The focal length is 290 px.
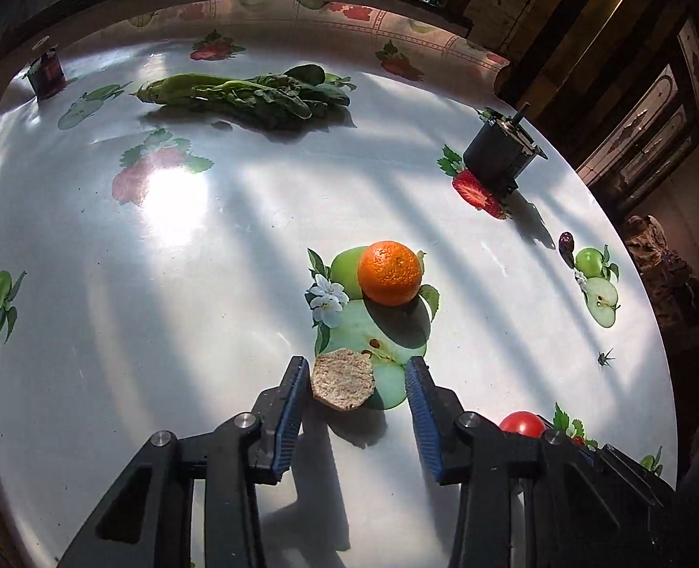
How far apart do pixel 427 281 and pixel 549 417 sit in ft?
0.427

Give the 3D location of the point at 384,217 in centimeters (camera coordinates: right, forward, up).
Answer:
(2.2, 18.6, 4.3)

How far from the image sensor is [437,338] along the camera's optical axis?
6.11 inches

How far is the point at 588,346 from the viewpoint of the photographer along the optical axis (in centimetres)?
19.3

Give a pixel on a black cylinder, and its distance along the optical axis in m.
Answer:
(499, 160), 0.223 m

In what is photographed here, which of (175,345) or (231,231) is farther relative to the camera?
(231,231)

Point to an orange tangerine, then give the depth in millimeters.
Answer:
(390, 272), 137 millimeters

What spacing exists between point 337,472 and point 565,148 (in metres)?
1.541

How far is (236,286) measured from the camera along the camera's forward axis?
0.137 metres

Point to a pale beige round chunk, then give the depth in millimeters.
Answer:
(343, 385), 113 millimeters

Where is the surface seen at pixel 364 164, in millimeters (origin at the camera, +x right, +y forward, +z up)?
(11, 207, 90)

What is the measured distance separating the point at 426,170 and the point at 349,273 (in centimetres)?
13.0

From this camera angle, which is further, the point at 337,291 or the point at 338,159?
the point at 338,159

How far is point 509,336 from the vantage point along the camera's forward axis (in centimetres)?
17.0

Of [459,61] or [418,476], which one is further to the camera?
[459,61]

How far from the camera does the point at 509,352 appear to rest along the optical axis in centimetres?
16.4

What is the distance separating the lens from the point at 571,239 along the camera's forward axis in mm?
230

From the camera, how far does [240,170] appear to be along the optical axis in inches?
6.77

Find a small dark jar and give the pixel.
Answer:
(47, 74)

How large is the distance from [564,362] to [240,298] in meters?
0.228

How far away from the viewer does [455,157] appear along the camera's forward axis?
0.256m
